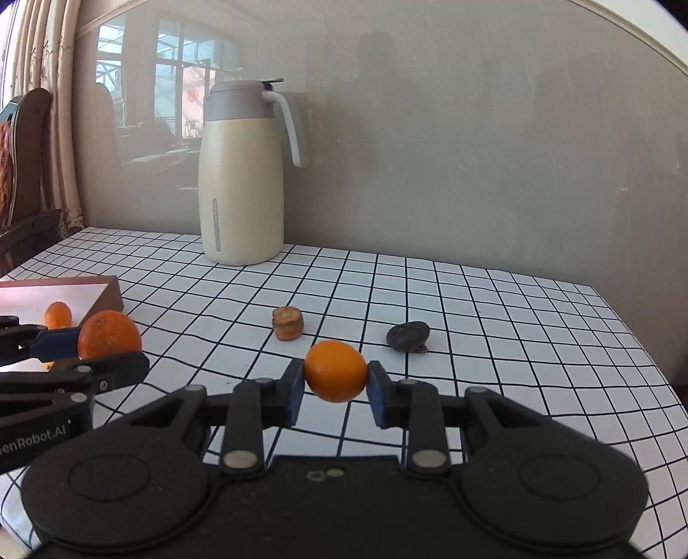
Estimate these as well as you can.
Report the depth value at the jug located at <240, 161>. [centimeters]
I'd estimate 39.1 cm.
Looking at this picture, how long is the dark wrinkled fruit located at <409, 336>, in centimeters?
It's about 4.1 cm long.
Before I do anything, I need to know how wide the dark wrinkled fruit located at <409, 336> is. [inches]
That'd be about 1.1 in.
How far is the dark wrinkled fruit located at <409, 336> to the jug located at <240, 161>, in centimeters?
Just about 30.7 cm.
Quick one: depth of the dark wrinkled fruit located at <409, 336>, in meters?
About 0.300 m.
